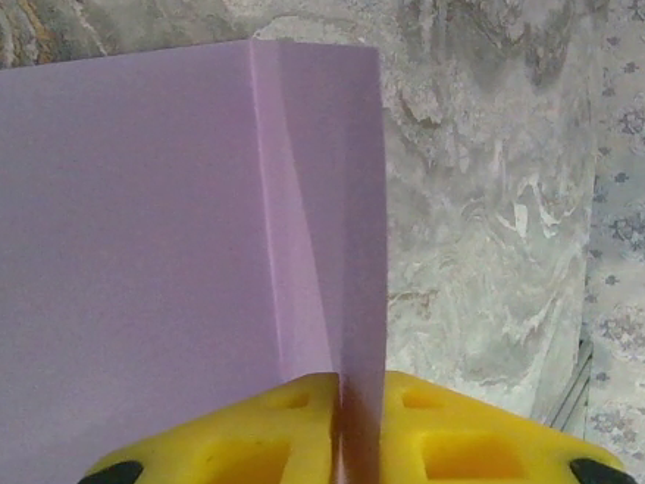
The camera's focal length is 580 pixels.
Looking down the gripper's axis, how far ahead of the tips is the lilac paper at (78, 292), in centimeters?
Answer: That'd be 2.5 centimeters.
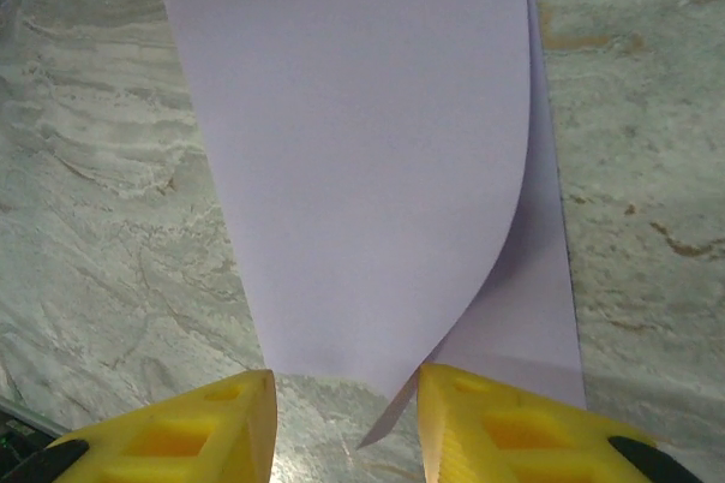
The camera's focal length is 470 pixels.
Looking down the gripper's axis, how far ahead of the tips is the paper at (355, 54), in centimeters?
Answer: That'd be 4.7 centimeters.
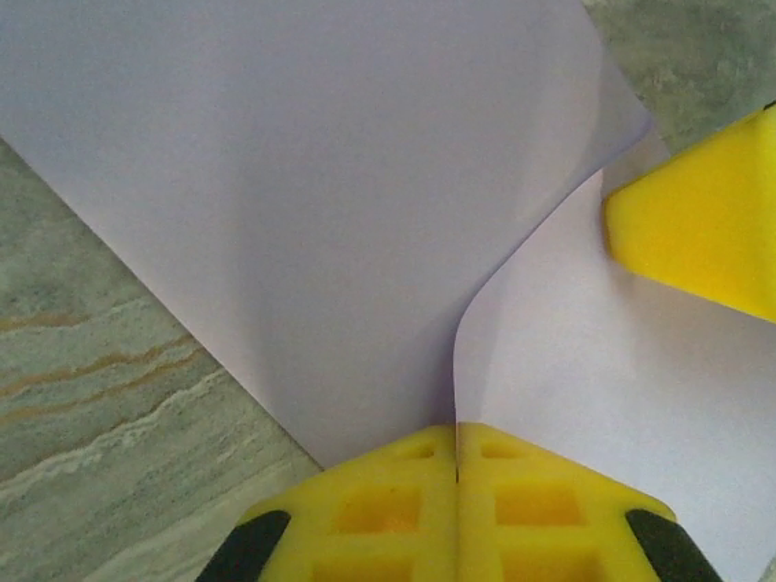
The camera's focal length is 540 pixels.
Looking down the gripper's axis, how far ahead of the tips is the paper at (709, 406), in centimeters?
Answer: That'd be 3.3 centimeters.
